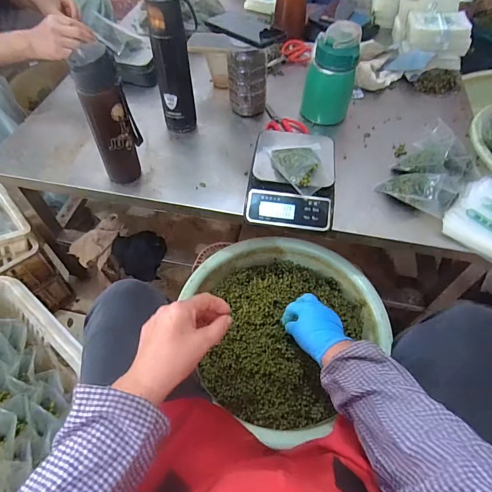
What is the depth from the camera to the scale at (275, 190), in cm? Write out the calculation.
Edges: (289, 132), (289, 228)
True size parallel to the image plane ≈ 17.6 cm
Size in the image = 228 − 132 = 96 px
Focal length ≈ 350 px
Distance from the camera = focal length × true size ÷ size in the image = 350 × 17.6 ÷ 96 = 64.2 cm
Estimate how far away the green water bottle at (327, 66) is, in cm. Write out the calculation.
Edges: (342, 20), (321, 125)
True size parallel to the image plane ≈ 23.0 cm
Size in the image = √((342 − 321)² + (125 − 20)²) = 107 px
Distance from the camera = focal length × true size ÷ size in the image = 350 × 23.0 ÷ 107 = 75.2 cm
